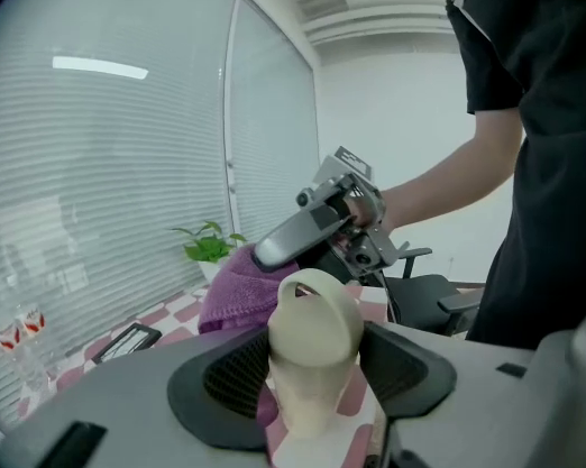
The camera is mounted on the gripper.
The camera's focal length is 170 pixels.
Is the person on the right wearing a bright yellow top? No, the person's top is black.
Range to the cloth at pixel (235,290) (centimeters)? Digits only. 10.6
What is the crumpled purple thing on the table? A cloth or towel
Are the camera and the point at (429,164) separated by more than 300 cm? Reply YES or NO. NO.
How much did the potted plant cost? The photo can't show what the plant cost.
